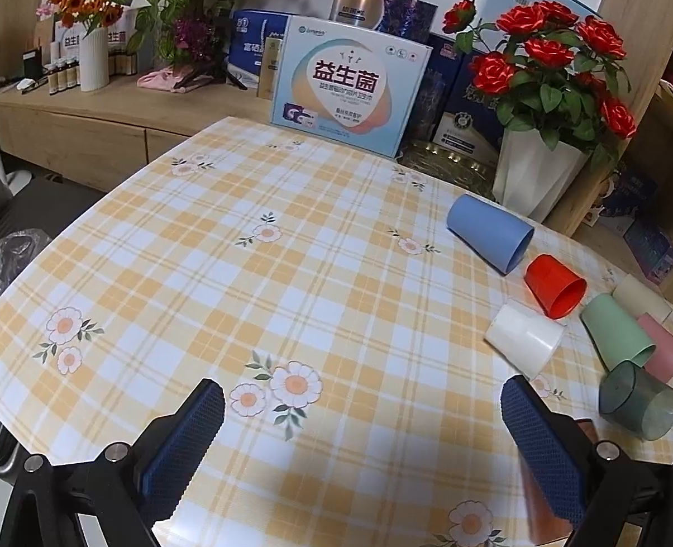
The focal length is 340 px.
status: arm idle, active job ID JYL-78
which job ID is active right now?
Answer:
The active job ID is JYL-78.
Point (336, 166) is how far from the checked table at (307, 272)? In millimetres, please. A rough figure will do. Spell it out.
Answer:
Two hundred forty-four millimetres.
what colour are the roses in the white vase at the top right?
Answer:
Red with green leaves
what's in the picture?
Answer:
A table with a yellow and white checked floral cloth, several coloured cups lying on their sides at the right, boxes and vases of flowers at the back, and two dark gripper fingers in front.
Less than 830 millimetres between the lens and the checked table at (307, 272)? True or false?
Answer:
True.
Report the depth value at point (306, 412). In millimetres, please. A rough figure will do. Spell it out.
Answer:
Two hundred thirty-seven millimetres.
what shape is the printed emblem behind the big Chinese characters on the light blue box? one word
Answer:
Heart
